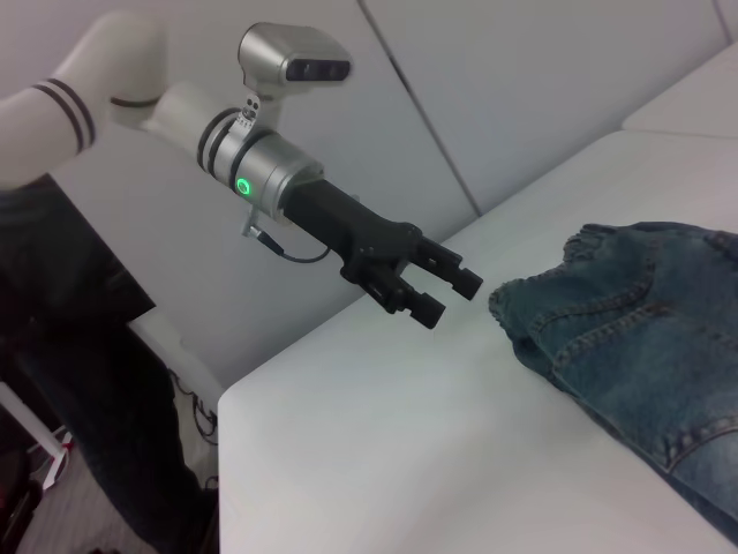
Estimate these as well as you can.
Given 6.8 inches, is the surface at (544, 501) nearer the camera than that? no
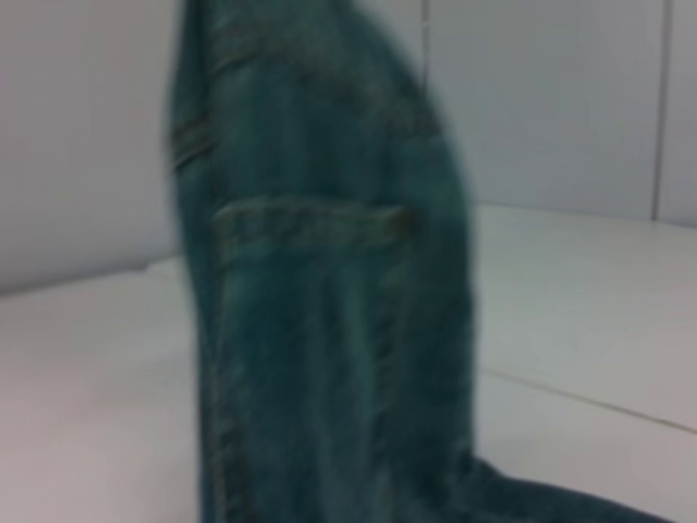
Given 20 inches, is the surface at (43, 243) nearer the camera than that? no
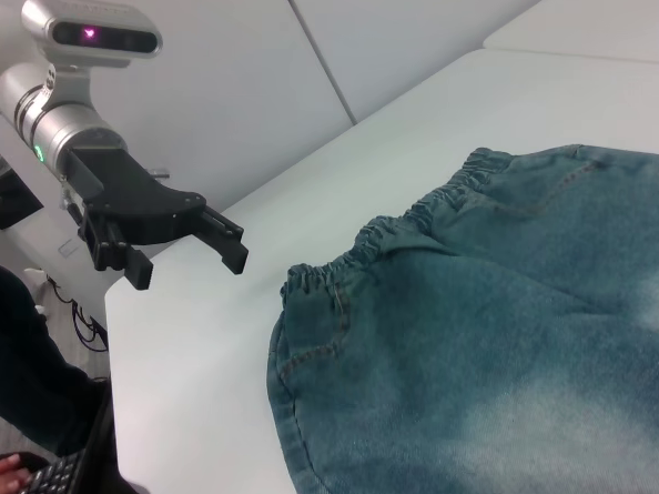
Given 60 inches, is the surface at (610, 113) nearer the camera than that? yes
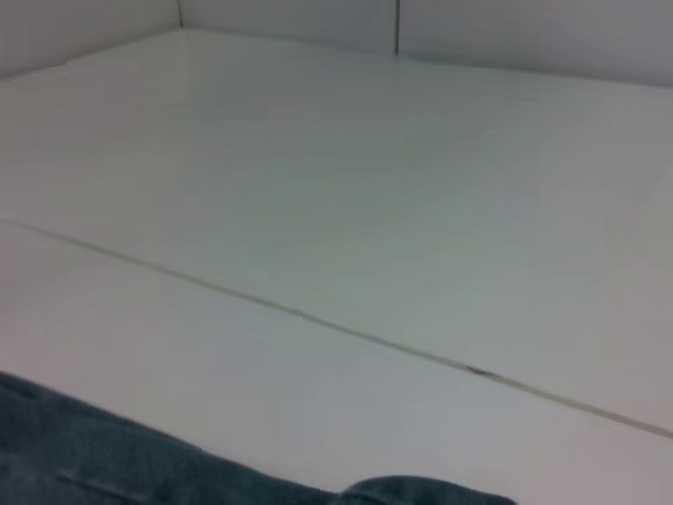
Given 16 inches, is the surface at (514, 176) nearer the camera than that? no
